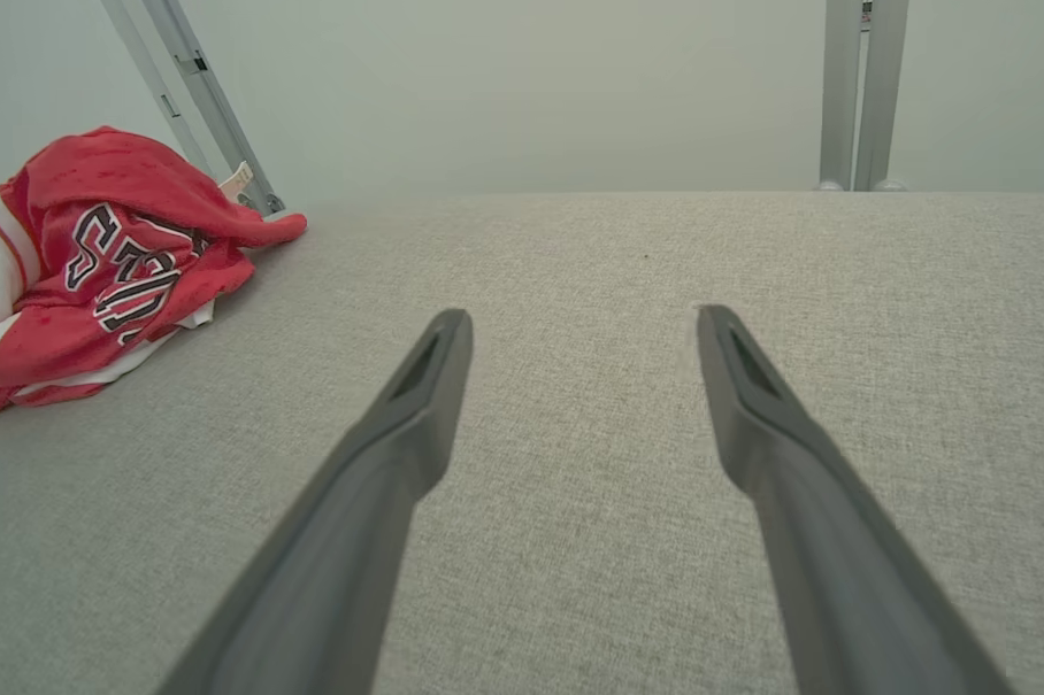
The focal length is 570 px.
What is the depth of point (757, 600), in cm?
17.7
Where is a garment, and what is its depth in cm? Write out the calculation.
Pixel: (106, 259)
Opposite edges: (39, 152), (145, 359)
Size in pixels = √((145 − 39)² + (359 − 152)²) = 233 px
Physical size ≈ 14.5 cm
Distance = focal length × physical size ÷ size in pixels = 570 × 14.5 ÷ 233 = 35.5 cm
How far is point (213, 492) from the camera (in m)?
0.27
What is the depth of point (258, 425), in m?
0.30
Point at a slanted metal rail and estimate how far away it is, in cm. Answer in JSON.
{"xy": [168, 5], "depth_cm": 86.8}
